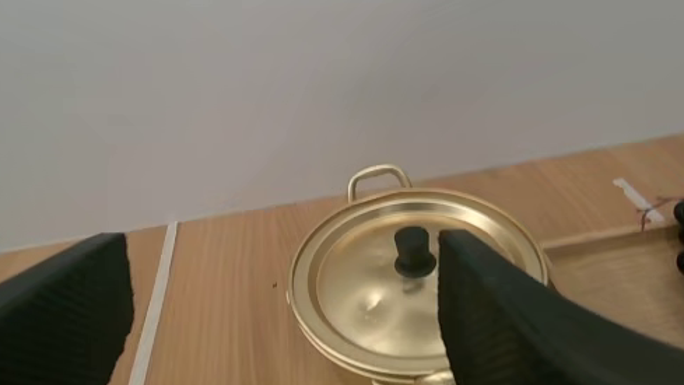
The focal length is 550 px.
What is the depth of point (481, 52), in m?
0.516
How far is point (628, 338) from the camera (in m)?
0.070
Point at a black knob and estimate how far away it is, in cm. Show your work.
Pixel: (413, 251)
Opposite edges: (413, 225), (416, 279)
Apparent size = √((416 − 413)² + (279 − 225)²) = 54 px
Actual size ≈ 3.4 cm
Distance = focal length × actual size / apparent size = 550 × 3.4 / 54 = 34.6 cm
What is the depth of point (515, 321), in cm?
7.7
